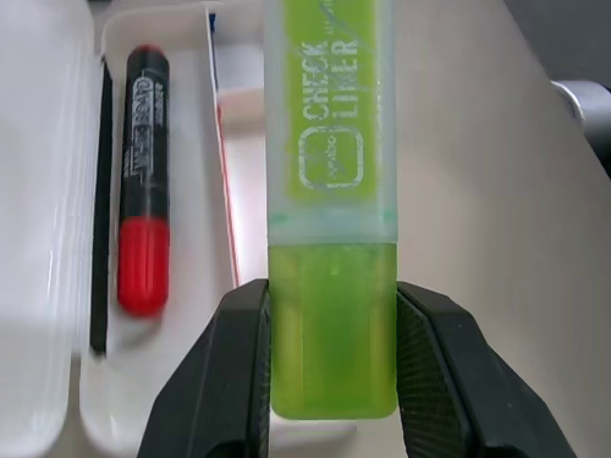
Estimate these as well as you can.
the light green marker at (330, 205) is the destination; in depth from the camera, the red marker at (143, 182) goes closer
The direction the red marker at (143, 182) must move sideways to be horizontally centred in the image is right.
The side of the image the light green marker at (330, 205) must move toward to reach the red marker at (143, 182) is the left.
